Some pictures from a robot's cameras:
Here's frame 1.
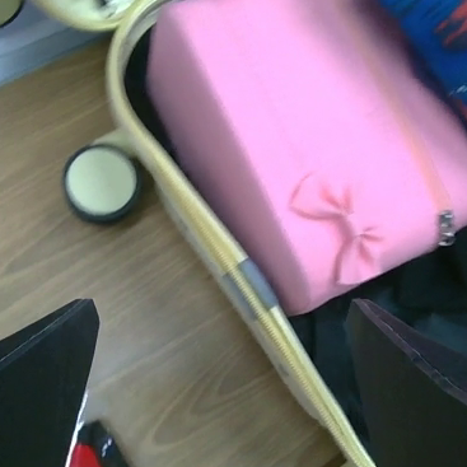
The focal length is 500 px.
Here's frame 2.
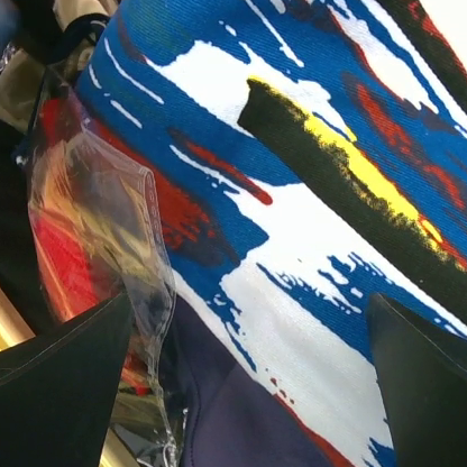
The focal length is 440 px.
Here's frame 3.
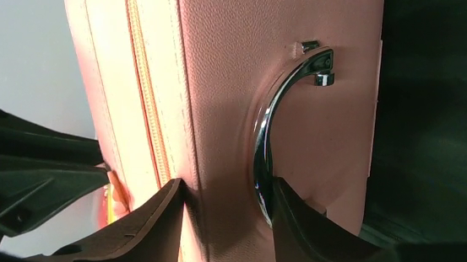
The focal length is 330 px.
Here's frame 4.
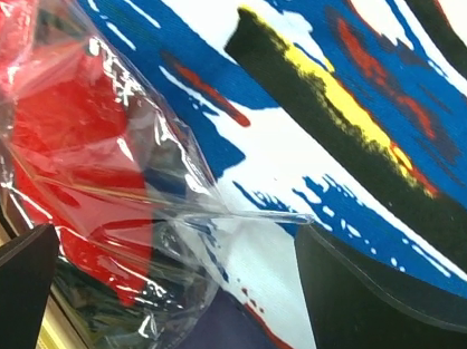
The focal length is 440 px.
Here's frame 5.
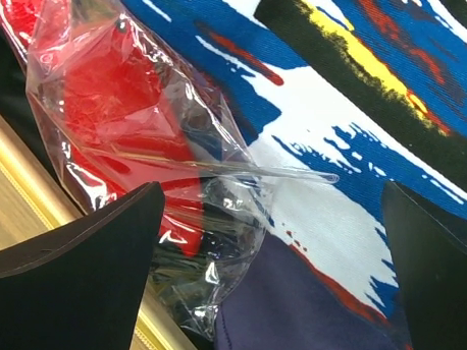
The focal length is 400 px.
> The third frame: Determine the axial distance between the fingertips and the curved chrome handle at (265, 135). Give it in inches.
0.3 in.
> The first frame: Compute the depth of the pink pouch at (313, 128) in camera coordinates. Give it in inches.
10.7 in.
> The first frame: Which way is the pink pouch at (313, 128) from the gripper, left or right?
Right.
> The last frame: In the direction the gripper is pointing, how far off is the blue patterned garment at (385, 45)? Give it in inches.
2.7 in.
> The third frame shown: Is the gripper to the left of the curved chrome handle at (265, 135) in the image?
Yes.
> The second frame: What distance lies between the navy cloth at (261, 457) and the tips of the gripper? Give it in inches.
3.1 in.
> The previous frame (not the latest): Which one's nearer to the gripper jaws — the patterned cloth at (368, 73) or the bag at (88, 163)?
The bag.
